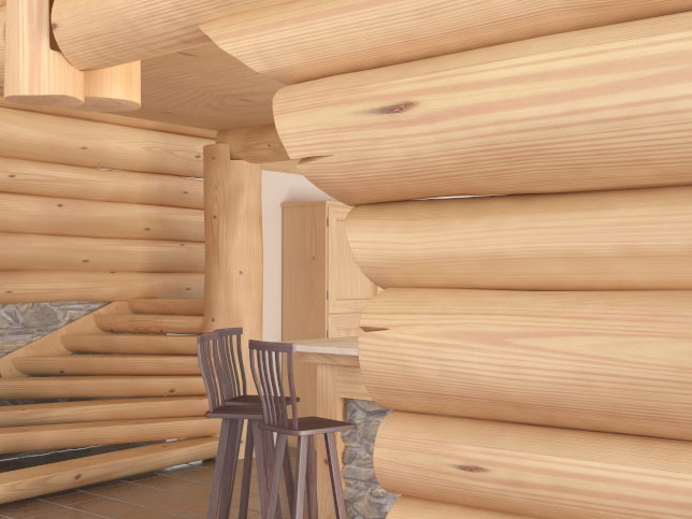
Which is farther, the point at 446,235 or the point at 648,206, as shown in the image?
the point at 446,235

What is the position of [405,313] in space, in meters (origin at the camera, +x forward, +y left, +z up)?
(3.37, -0.21, -0.19)

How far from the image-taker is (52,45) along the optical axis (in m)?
5.05

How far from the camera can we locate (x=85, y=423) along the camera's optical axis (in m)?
7.99

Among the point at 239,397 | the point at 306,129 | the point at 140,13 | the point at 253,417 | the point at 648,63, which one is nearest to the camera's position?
the point at 648,63

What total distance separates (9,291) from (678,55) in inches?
278

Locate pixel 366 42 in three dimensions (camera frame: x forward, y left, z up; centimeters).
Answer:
(358, -8, 81)

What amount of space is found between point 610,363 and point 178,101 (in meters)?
5.26

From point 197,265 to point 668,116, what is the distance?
791 centimetres

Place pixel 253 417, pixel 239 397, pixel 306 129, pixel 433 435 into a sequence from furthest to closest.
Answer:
pixel 239 397, pixel 253 417, pixel 306 129, pixel 433 435

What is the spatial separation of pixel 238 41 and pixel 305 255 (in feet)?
17.6

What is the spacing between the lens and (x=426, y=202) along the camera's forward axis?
3.54m

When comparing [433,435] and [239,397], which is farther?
[239,397]

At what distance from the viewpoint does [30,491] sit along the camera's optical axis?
22.7 ft

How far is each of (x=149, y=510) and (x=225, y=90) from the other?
3084 mm

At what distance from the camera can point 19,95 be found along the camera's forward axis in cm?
484

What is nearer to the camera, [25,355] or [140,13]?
[140,13]

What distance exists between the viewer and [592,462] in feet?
9.60

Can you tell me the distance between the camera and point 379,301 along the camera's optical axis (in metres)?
3.49

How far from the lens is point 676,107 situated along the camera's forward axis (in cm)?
271

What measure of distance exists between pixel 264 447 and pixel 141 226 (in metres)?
4.31

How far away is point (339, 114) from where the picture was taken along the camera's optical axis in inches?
138

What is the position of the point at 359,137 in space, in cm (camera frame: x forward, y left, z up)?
(345, -5, 44)
